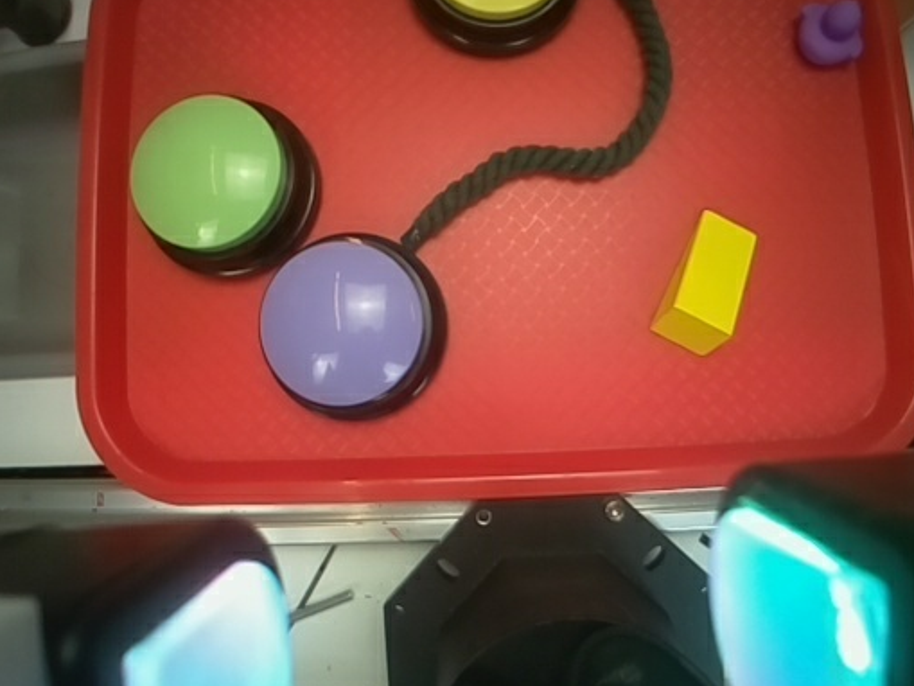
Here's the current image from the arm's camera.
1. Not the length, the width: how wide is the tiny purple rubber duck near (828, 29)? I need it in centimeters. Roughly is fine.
3 cm.
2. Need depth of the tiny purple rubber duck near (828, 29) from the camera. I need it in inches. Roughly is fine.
11 in.
